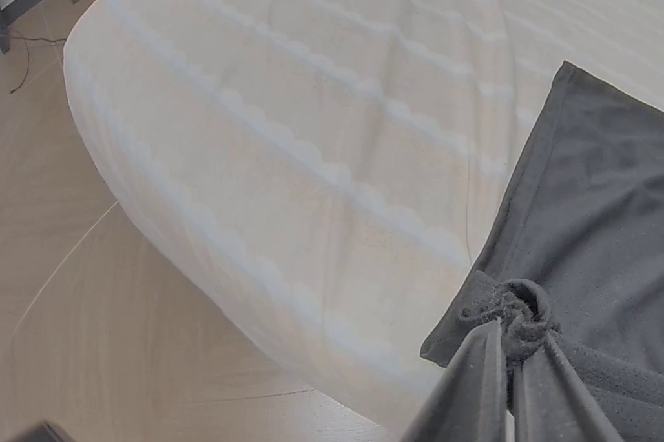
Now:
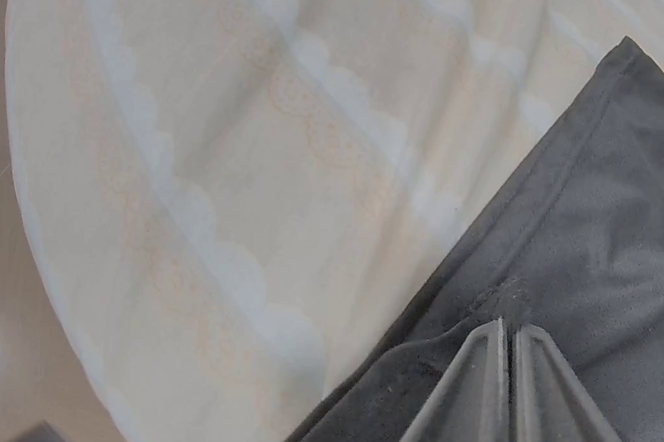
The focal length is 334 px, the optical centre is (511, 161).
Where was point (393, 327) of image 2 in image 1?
[493, 224]
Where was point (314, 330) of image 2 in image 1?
[454, 235]
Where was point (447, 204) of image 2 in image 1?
[498, 166]
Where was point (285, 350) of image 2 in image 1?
[442, 248]
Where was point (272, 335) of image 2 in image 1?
[434, 243]
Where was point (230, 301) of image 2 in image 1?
[405, 232]
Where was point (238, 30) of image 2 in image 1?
[351, 103]
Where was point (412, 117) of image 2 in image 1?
[465, 130]
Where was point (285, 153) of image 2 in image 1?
[409, 159]
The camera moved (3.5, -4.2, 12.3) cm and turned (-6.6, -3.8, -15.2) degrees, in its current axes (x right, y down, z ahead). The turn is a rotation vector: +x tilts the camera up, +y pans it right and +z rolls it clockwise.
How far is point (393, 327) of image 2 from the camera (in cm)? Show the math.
Match in image 1: (493, 224)
Lens distortion: too large to triangulate
Depth ≈ 10.4 cm
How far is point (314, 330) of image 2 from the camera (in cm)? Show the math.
Match in image 1: (454, 235)
Lens distortion: too large to triangulate
Depth ≈ 9.5 cm
